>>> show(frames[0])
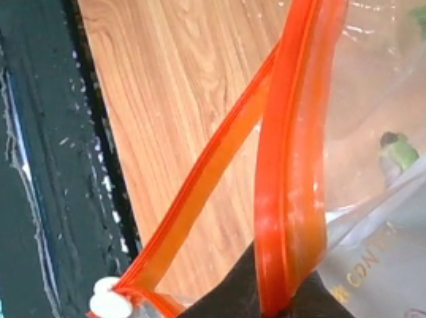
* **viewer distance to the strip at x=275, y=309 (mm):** 98
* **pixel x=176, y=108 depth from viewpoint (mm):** 384
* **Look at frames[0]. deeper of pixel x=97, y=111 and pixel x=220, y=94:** pixel x=97, y=111
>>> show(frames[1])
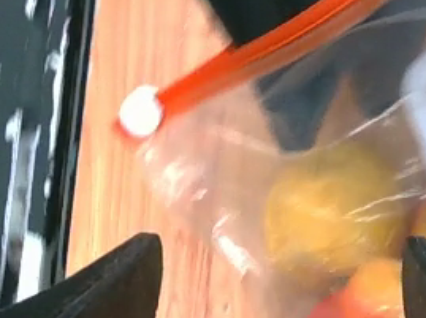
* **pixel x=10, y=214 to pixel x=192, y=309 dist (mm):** 100
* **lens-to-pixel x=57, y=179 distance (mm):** 311
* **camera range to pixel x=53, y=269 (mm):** 306
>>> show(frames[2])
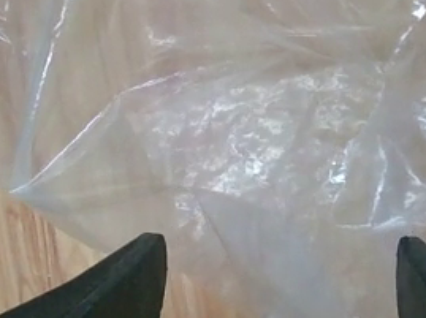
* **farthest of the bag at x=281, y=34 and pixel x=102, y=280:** bag at x=281, y=34
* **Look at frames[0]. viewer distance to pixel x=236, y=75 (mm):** 361
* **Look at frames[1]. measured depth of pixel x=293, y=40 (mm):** 175
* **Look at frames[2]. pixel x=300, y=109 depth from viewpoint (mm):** 228
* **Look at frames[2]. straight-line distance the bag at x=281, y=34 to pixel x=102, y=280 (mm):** 140
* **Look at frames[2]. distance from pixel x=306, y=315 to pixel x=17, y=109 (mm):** 137
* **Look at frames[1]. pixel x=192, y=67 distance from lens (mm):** 305
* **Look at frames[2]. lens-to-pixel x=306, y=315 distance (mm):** 235
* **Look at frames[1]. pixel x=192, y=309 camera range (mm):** 289
